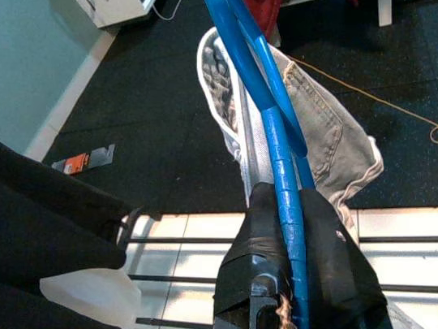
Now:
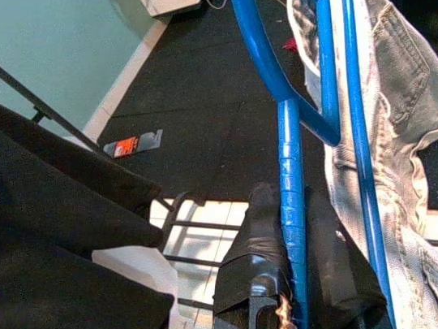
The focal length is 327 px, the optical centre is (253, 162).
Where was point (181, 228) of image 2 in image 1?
[137, 245]
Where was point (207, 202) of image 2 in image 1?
[163, 216]
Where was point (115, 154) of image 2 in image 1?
[65, 172]
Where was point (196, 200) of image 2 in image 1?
[152, 215]
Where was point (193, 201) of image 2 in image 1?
[149, 217]
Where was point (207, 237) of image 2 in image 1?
[165, 252]
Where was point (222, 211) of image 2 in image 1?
[179, 224]
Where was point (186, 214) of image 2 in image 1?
[142, 230]
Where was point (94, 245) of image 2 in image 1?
[38, 274]
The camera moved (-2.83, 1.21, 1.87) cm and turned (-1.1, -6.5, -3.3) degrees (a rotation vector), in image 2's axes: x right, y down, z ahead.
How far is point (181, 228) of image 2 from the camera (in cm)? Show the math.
Match in image 1: (137, 245)
Lens distortion: small
Without the rotation = (137, 245) rotated by (1.1, 6.5, 3.3) degrees = (174, 230)
Disparity in x = 174 - 181 = -7 px, too small to triangulate
Depth ≈ 110.6 cm
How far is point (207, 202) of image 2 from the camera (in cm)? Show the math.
Match in image 1: (163, 216)
Lens distortion: small
Without the rotation = (163, 216) rotated by (1.1, 6.5, 3.3) degrees = (199, 204)
Disparity in x = 199 - 207 = -8 px, too small to triangulate
Depth ≈ 112.2 cm
